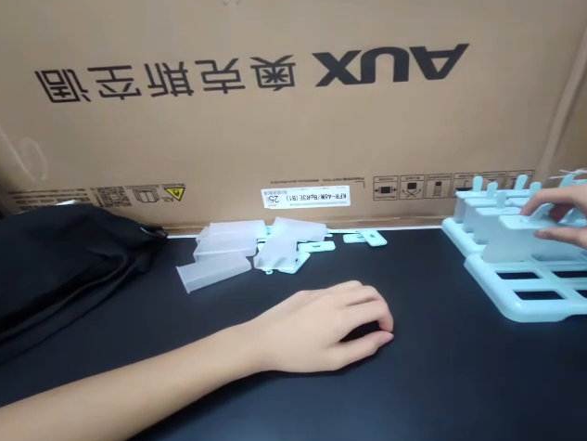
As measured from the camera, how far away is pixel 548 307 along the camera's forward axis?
0.897 ft

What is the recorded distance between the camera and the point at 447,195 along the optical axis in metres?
0.452

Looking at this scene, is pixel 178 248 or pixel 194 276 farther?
pixel 178 248

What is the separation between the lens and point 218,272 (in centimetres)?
40.7

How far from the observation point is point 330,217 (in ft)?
1.634

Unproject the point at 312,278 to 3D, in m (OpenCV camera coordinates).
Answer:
(0.029, 0.102, 0.397)

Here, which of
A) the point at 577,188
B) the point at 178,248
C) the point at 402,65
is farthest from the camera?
the point at 178,248

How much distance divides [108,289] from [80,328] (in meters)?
0.070

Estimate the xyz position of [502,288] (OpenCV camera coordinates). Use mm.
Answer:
(229, 98, 300)

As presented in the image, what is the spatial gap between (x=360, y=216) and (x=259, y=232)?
6.72 inches

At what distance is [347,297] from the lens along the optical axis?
27.6 cm

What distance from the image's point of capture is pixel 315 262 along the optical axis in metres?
0.428

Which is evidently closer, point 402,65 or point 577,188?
point 577,188

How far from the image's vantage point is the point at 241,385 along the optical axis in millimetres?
251

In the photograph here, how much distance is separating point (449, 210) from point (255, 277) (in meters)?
0.355

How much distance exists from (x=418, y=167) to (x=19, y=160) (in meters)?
0.634

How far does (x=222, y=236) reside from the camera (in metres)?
0.478

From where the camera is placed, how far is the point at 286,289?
38.9cm

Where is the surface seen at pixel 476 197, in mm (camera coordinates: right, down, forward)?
(265, -43, 392)

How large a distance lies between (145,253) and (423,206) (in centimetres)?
45.0

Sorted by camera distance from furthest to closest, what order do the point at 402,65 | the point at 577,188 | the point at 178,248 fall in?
the point at 178,248, the point at 402,65, the point at 577,188

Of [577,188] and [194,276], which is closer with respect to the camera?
[577,188]

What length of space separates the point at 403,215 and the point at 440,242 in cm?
8.1
